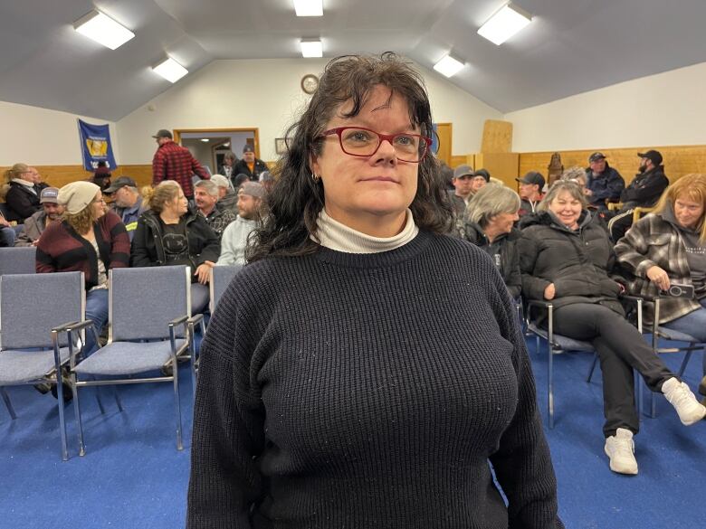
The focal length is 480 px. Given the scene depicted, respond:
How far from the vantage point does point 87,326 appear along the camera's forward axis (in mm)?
2592

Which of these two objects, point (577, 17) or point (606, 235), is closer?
point (606, 235)

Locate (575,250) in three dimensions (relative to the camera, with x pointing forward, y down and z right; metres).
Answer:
(2.77, -0.08, 1.28)

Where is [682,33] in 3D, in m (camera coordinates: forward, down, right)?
(4.93, -2.38, 3.39)

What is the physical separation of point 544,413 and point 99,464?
2.30 meters

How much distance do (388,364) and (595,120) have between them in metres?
7.83

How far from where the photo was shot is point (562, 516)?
1.86 m

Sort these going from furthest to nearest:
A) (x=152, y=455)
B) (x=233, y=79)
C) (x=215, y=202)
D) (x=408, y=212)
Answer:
(x=233, y=79), (x=215, y=202), (x=152, y=455), (x=408, y=212)

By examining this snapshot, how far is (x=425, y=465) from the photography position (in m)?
0.79

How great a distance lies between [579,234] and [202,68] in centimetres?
930

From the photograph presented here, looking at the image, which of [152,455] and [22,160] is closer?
[152,455]

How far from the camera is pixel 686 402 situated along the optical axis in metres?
2.14

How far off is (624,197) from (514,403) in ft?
20.3

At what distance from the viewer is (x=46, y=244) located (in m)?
3.11

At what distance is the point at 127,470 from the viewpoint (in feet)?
7.28

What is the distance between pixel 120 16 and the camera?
6293 millimetres

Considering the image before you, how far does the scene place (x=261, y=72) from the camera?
10078mm

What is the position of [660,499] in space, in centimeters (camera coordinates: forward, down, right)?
(194, 95, 125)

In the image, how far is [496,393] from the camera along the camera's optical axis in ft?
2.65

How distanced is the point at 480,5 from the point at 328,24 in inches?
96.0

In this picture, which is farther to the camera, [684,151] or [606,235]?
[684,151]

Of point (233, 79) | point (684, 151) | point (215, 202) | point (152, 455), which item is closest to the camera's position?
point (152, 455)

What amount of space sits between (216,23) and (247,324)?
7.82 m
